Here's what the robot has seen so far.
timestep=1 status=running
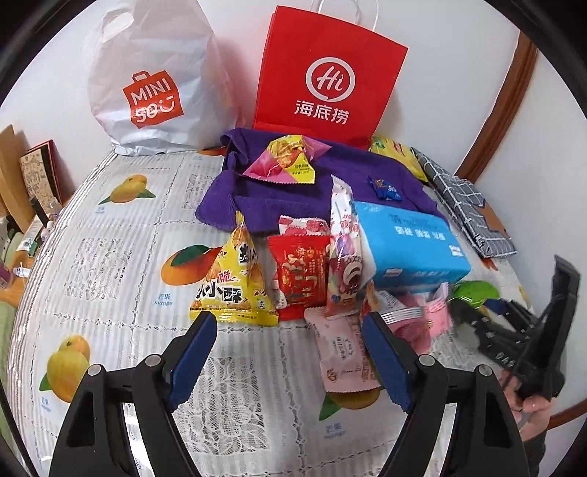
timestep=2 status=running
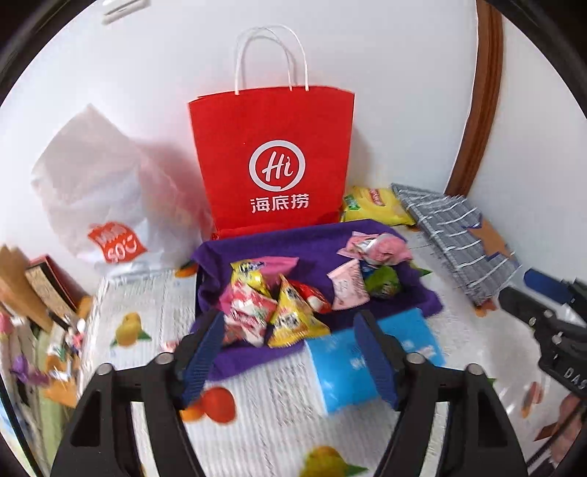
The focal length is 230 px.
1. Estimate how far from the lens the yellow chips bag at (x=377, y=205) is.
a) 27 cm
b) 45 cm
b
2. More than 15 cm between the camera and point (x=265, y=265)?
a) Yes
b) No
a
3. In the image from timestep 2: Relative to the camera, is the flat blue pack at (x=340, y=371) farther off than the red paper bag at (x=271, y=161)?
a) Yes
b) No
b
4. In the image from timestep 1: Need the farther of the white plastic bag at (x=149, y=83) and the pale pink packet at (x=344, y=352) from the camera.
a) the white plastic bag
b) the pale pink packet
a
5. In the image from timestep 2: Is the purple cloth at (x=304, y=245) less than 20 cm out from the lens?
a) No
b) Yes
a
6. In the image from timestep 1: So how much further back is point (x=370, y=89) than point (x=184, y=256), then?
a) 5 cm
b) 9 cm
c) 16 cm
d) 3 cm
b
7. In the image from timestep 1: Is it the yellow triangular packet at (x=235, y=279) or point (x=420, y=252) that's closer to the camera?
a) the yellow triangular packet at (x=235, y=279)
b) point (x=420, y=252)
a
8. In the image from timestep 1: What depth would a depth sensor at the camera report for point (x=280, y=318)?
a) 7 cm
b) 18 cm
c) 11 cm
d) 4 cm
b
